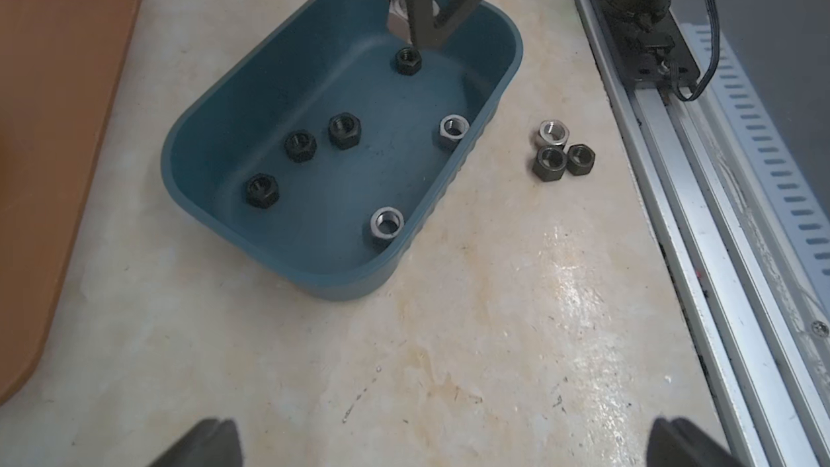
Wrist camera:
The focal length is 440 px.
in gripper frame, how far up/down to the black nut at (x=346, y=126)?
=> 3.5 cm down
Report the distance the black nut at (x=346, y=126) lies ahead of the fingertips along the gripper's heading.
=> 26.6 cm
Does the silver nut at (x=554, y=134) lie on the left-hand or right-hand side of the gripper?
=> right
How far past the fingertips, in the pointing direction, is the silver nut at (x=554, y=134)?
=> 27.1 cm
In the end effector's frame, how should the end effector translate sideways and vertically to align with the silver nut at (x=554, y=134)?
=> 10.0 cm right; 4.4 cm down
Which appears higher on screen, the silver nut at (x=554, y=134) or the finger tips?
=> the silver nut at (x=554, y=134)
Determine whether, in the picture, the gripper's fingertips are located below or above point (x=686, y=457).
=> above
